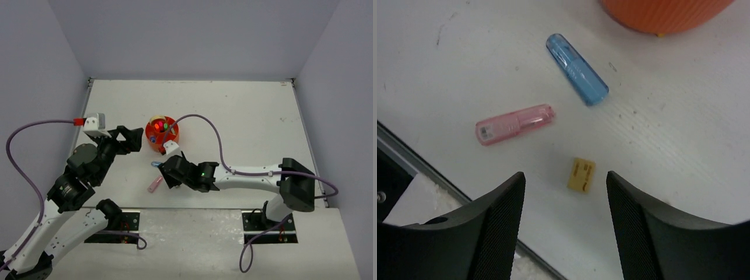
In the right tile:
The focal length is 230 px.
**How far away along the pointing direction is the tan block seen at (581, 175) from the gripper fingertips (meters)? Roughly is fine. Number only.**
0.04

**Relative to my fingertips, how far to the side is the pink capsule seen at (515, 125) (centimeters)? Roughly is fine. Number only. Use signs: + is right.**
-5

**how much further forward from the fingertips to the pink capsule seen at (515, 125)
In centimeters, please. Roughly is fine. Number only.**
9

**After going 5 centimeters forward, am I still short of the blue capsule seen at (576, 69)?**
Yes.

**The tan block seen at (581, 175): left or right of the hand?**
right

